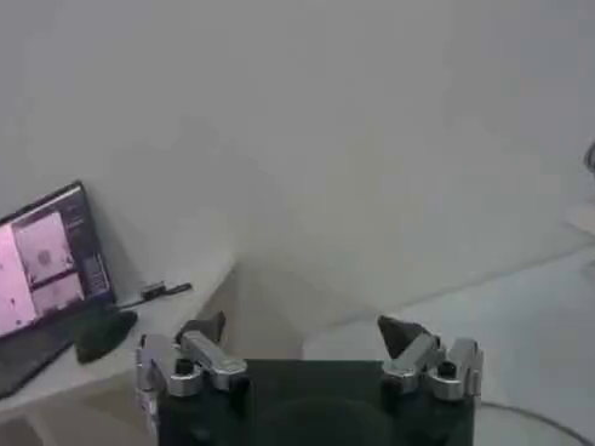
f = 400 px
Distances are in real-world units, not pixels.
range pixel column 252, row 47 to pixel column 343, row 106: 7.1in
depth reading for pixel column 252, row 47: 26.2in
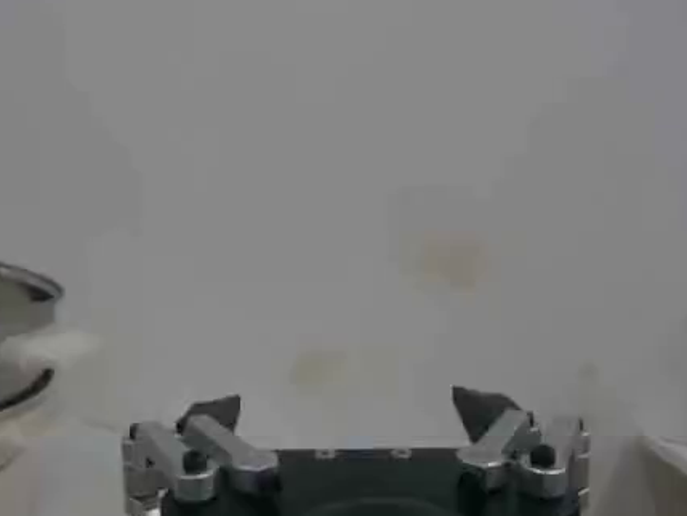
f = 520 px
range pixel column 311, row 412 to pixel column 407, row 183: 12.9in
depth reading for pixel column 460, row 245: 27.1in
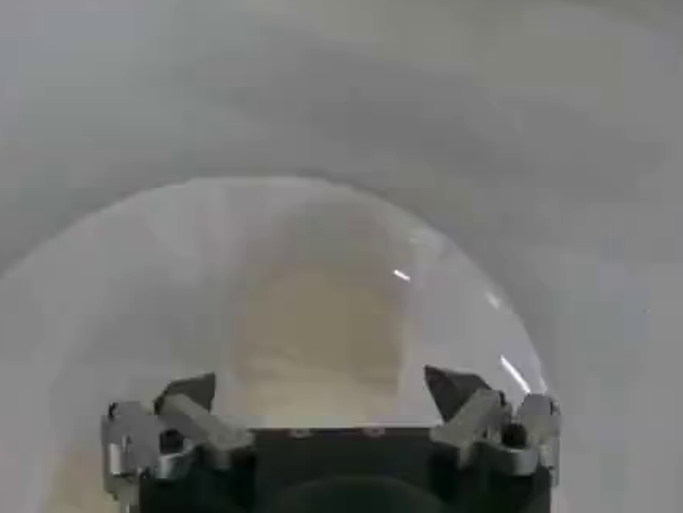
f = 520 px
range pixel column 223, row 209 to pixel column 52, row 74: 3.8in
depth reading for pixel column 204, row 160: 9.3in
